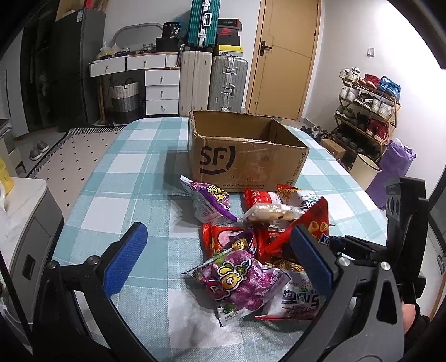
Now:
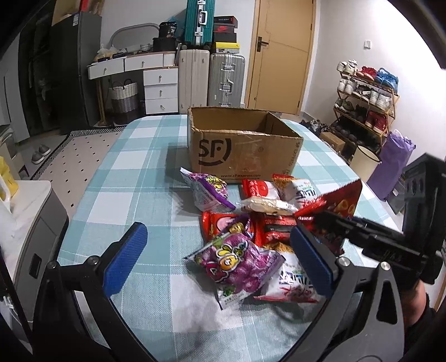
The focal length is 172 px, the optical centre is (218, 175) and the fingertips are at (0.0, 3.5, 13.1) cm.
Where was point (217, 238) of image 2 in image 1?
[218, 254]
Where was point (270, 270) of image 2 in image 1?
[274, 288]
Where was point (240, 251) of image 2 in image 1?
[243, 270]
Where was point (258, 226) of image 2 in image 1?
[261, 240]
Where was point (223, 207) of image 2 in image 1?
[225, 219]
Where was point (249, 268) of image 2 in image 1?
[252, 287]
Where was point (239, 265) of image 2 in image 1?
[242, 284]
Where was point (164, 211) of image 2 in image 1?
[161, 220]
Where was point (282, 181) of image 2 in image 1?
[286, 191]
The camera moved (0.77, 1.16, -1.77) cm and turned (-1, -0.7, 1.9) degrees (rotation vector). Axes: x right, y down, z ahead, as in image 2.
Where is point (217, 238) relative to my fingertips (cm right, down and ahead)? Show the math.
In image 1: (218, 254)
Lens distortion: too large to triangulate
Depth by eye ≈ 22.3 cm
Right of the camera ≈ -0.1 cm
Down from the camera ≈ 8.6 cm
From the fingertips = (right, down, depth) - fingertips = (-0.1, 8.6, 22.3) - (0.0, 3.5, 13.1) = (-0.1, 5.1, 9.2) cm
Would closing now pinch that exact spot? no
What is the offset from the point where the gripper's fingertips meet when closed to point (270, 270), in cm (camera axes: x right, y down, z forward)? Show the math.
In image 1: (274, 288)
Lens distortion: too large to triangulate
Depth by eye ≈ 18.1 cm
Right of the camera ≈ 6.5 cm
Down from the camera ≈ 11.6 cm
From the fingertips = (right, down, depth) - fingertips = (6.5, 11.6, 18.1) - (0.0, 3.5, 13.1) = (6.5, 8.1, 5.0) cm
Would closing now pinch that exact spot? no
